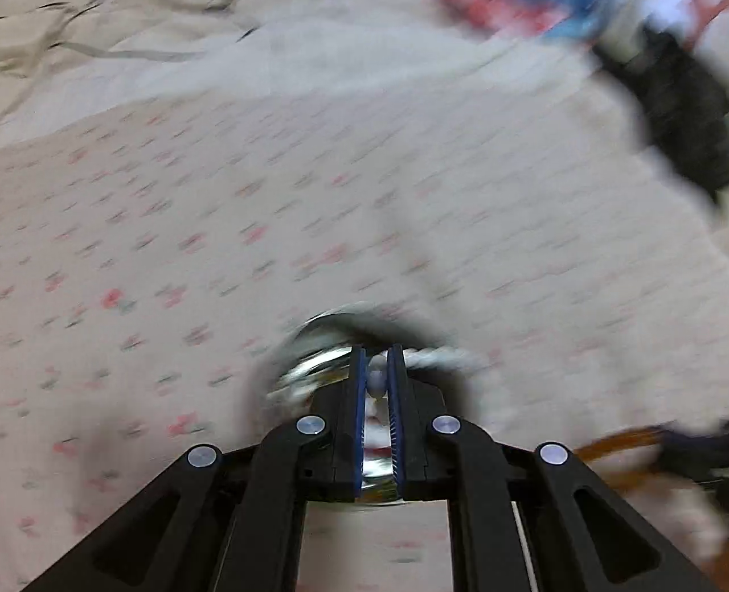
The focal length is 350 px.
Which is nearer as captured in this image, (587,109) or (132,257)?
(132,257)

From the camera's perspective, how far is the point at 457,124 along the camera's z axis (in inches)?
14.48

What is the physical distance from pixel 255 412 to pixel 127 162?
0.806ft

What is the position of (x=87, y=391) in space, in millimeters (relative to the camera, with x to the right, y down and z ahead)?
(-152, 56, 144)

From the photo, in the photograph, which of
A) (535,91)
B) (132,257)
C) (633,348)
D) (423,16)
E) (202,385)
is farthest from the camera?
(423,16)

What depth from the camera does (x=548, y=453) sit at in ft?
0.225

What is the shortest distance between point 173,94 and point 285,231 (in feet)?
0.791

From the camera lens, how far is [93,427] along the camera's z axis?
13.7 centimetres

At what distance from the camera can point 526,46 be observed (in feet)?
1.843

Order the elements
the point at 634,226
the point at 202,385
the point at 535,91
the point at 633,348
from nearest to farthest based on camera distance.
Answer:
1. the point at 202,385
2. the point at 633,348
3. the point at 634,226
4. the point at 535,91

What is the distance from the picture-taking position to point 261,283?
0.223 metres

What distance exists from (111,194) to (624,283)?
476 millimetres

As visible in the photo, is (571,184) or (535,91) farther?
(535,91)

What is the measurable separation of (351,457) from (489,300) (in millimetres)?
201

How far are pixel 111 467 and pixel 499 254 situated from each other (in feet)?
1.022

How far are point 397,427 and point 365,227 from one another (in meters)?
0.203

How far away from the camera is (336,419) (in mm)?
86

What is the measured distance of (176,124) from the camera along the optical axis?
0.283m

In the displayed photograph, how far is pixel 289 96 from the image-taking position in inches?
14.24

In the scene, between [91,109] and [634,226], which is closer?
[91,109]

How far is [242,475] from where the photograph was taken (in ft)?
0.224

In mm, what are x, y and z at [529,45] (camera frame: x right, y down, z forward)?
(369, -548, 568)

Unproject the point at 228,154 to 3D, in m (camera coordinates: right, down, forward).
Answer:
(-0.119, -0.121, 0.272)
